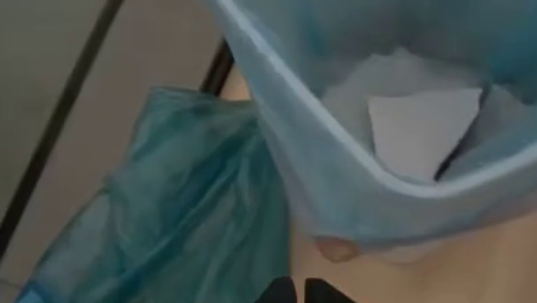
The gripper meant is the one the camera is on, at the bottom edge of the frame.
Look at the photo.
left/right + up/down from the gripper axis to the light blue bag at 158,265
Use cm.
Left 12 centimetres and down 15 centimetres.
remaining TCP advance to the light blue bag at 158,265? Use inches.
13 inches.
